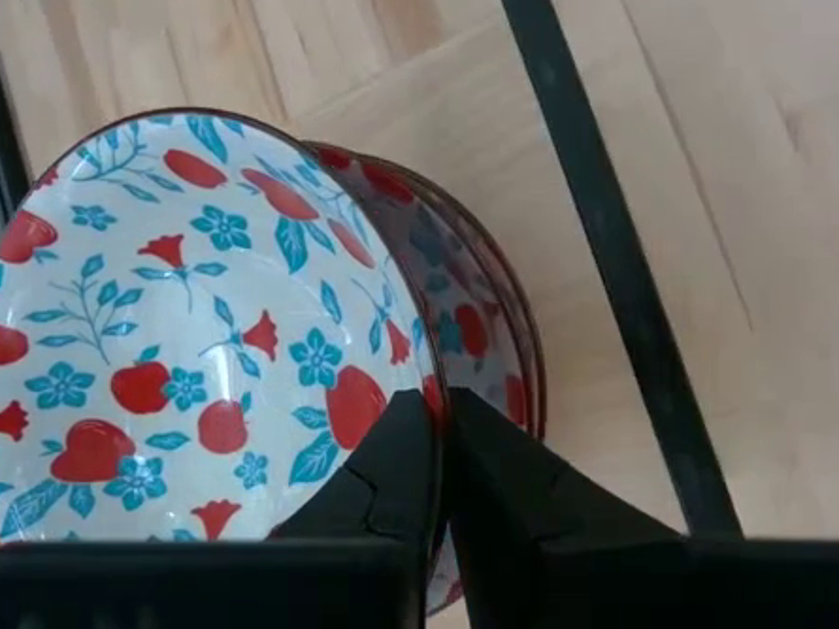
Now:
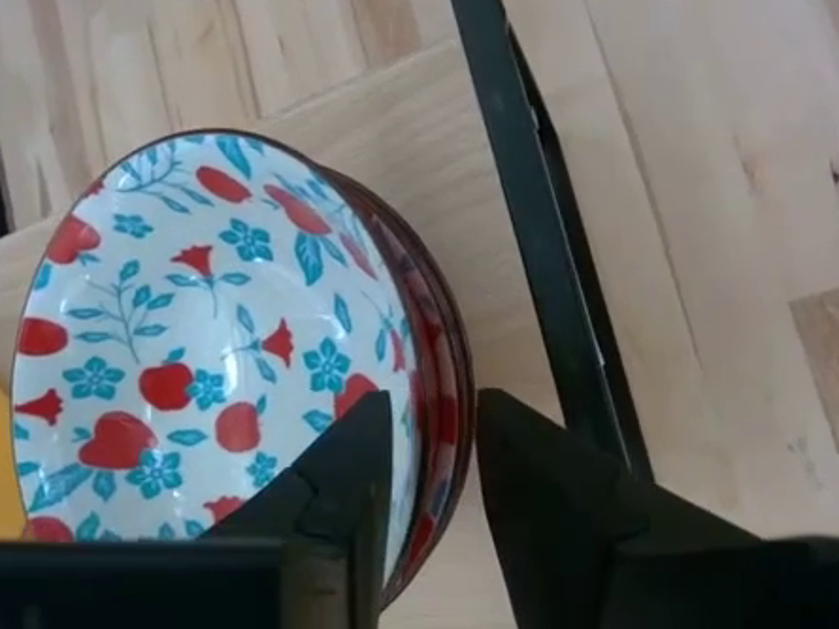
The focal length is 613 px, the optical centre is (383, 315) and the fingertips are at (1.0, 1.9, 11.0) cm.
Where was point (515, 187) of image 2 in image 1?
[573, 161]
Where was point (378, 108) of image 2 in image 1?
[420, 94]
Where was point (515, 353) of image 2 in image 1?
[585, 327]
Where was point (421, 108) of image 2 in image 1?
[464, 91]
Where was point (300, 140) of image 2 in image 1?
[342, 133]
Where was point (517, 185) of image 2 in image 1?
[575, 159]
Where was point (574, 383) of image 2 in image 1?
[646, 353]
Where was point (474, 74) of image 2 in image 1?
[522, 50]
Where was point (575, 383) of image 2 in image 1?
[648, 353]
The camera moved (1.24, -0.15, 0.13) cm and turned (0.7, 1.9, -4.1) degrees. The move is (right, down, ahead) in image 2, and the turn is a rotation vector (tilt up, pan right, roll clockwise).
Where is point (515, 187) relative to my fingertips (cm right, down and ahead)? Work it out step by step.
In image 1: (573, 161)
Lens distortion: small
Without the rotation = (573, 161) rotated by (-0.7, -1.9, 4.1) degrees = (561, 183)
Disparity in x = 561 - 515 = 46 px
Pixels from centre = 561 - 383 = 178 px
Depth = (focal length · move right - pixels from centre · move ahead) / disparity = (613 · 1.24 - 178 · 0.13) / 46 = (760.12 - 23.14) / 46 = 736.98 / 46 = 16.0 cm
Right of the camera = (x - centre x) · depth / focal length = (515 - 383) · 16.0 / 613 = 3.4 cm
Down from the camera = (y - centre y) · depth / focal length = (187 - 315) · 16.0 / 613 = -3.3 cm
From the fingertips = (right, down, depth) - fingertips = (3.4, -3.3, 16.0) - (1.0, 1.9, 11.0) = (2.4, -5.2, 5.0) cm
Between the fingers? no
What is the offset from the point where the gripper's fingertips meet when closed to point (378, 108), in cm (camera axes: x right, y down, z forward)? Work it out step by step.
In image 1: (420, 94)
Lens distortion: small
Without the rotation = (420, 94) rotated by (-0.7, -1.9, 4.1) degrees = (415, 105)
Disparity in x = 415 - 378 = 37 px
Pixels from centre = 415 - 383 = 32 px
Depth = (focal length · move right - pixels from centre · move ahead) / disparity = (613 · 1.24 - 32 · 0.13) / 37 = (760.12 - 4.16) / 37 = 755.96 / 37 = 20.4 cm
Right of the camera = (x - centre x) · depth / focal length = (378 - 383) · 20.4 / 613 = -0.2 cm
Down from the camera = (y - centre y) · depth / focal length = (108 - 315) · 20.4 / 613 = -6.9 cm
From the fingertips = (right, down, depth) - fingertips = (-0.2, -6.9, 20.4) - (1.0, 1.9, 11.0) = (-1.2, -8.8, 9.4) cm
Between the fingers? no
